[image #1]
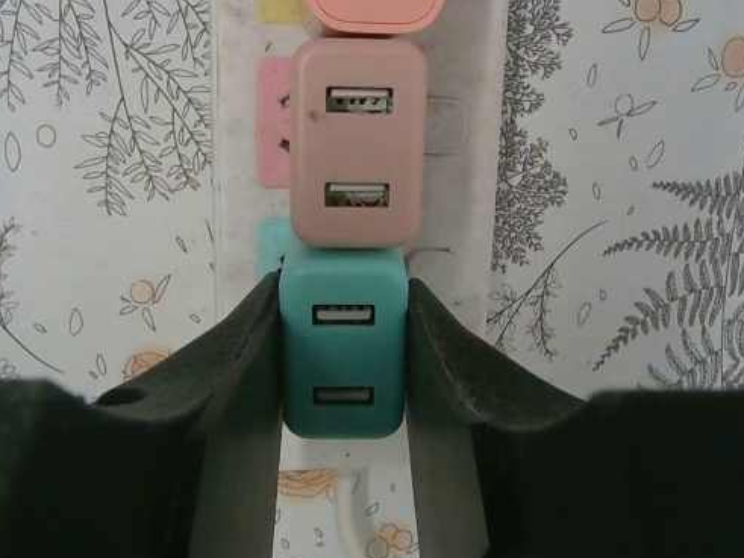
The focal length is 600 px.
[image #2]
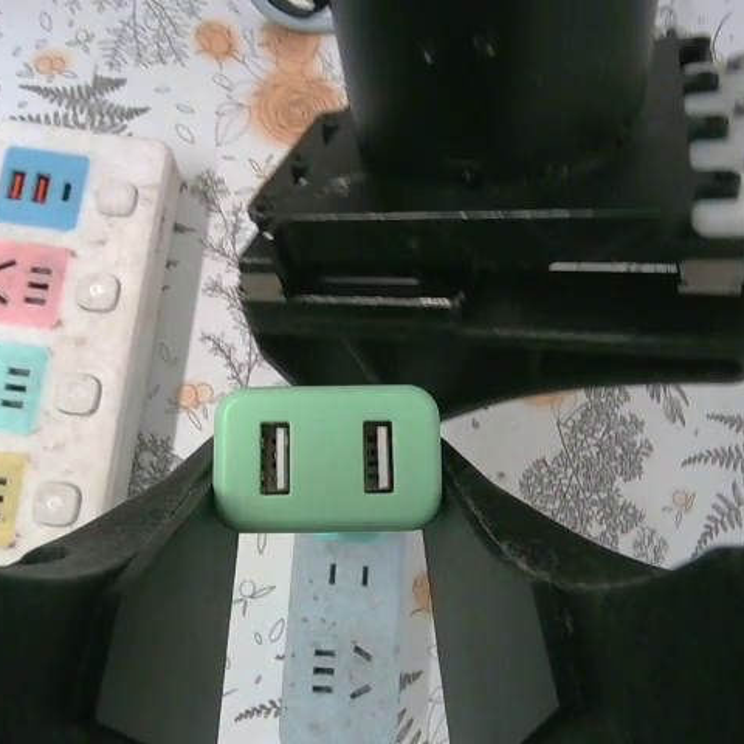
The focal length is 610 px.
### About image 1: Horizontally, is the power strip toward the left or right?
right

